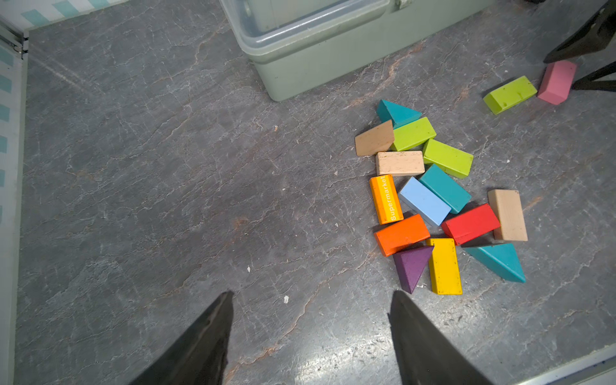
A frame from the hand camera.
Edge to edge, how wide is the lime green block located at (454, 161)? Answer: 1.3in
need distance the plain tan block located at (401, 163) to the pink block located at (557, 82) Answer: 10.1in
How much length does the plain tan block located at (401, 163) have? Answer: 2.5in
